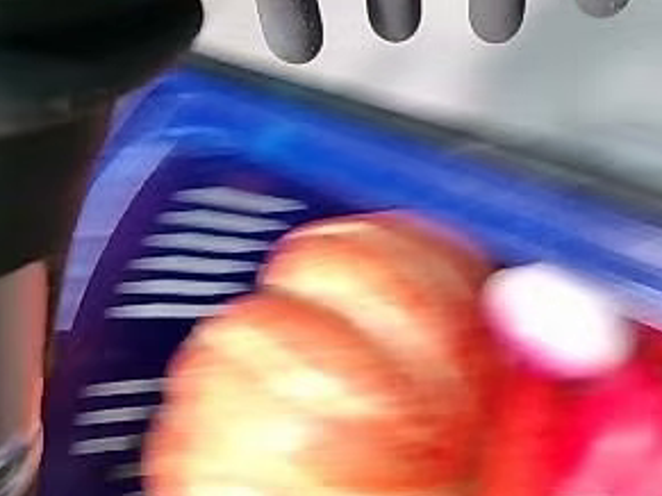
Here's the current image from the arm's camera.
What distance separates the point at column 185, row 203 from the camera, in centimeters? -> Roughly 33.1cm.
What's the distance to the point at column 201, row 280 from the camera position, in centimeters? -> Roughly 35.1cm from the viewpoint.
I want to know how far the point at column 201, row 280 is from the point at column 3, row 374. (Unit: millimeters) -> Looks like 278mm.
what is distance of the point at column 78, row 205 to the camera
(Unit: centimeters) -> 7.2cm or so.
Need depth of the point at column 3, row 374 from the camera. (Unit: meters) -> It's about 0.074m away.
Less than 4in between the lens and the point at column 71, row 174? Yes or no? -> Yes
